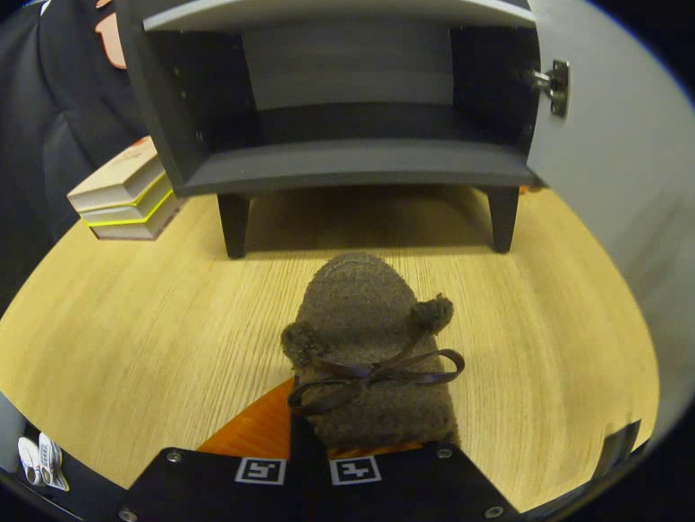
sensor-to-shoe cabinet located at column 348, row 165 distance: 10 inches
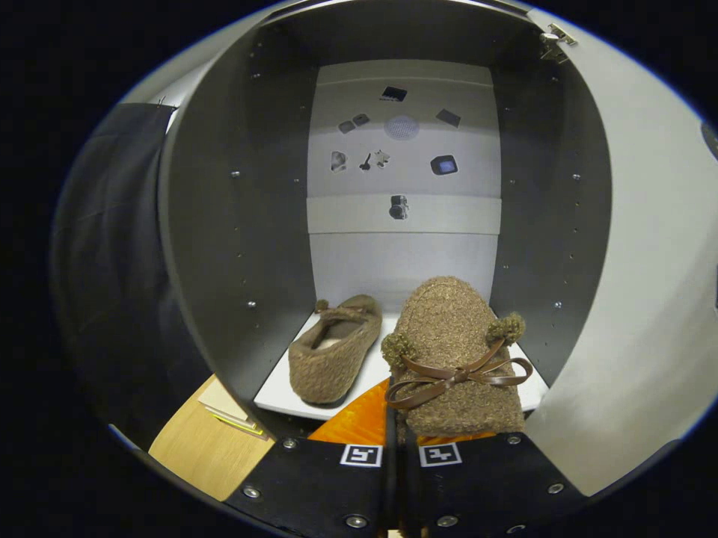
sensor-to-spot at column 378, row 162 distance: 15 inches
